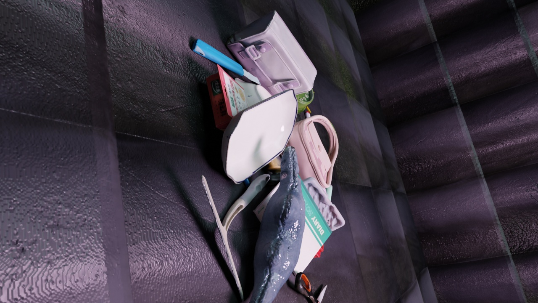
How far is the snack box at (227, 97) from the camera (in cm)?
78.8
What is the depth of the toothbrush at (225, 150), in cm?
79.9
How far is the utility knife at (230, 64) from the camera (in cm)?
86.6
